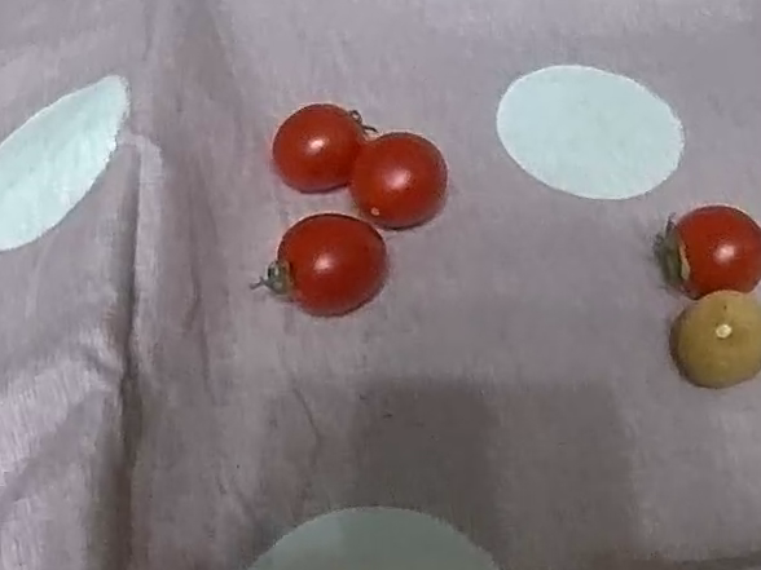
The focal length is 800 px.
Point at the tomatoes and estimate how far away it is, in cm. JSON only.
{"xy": [360, 188], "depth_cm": 22.7}
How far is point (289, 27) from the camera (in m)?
0.274
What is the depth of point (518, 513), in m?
0.193
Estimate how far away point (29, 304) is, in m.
0.190
